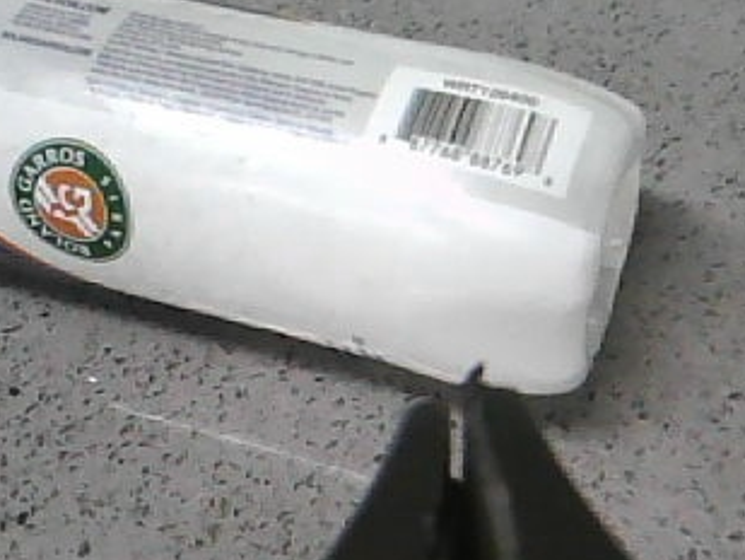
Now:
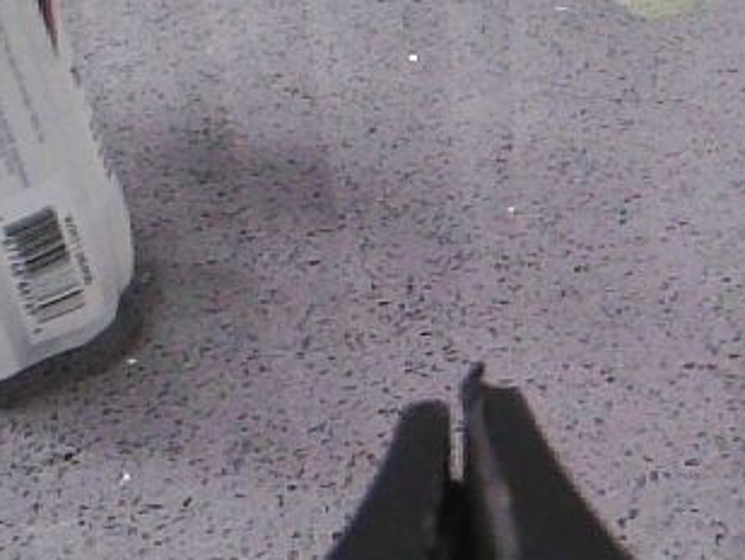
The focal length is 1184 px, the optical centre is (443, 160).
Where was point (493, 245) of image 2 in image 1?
hidden
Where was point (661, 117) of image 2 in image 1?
[708, 14]
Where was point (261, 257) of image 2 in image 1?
hidden
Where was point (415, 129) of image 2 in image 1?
[413, 31]
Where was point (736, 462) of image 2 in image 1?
out of view
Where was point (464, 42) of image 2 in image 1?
out of view
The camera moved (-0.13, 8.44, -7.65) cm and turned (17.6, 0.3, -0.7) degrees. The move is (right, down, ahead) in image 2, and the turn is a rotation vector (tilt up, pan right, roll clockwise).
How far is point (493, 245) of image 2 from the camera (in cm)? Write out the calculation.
Same point in image 1: hidden, so can't triangulate
Depth by eye ≈ 37.9 cm
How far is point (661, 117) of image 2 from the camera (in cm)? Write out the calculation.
Same point in image 1: (708, 14)
Lens distortion: small
Without the rotation = (708, 14) rotated by (-17.6, -0.3, 0.7) degrees = (704, 384)
Disparity in y = 384 - 117 = 267 px
Pixels from centre = 384 - 160 = 224 px
Depth = (focal length · move down - pixels from centre · move ahead) / disparity = (1184 · 8.44 - 224 · (-7.65)) / 267 = (9992.96 - (-1713.6)) / 267 = 11706.56 / 267 = 43.8 cm
